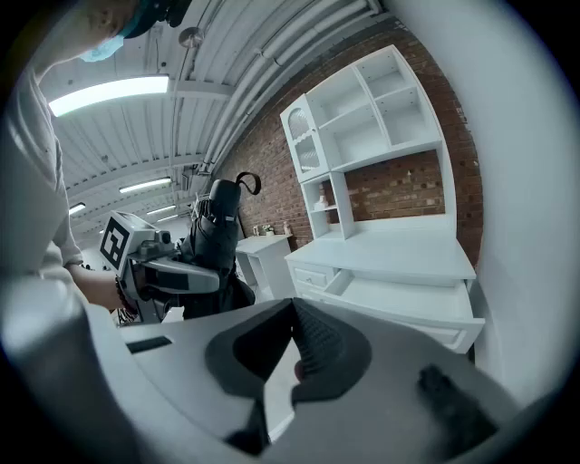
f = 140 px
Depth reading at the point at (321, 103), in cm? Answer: 94.5
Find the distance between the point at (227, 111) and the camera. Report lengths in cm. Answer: 141.3
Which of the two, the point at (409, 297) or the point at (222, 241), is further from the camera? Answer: point at (409, 297)
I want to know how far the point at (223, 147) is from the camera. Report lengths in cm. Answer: 225.2
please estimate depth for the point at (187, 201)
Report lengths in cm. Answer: 389.7
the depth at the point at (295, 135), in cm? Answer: 101.6
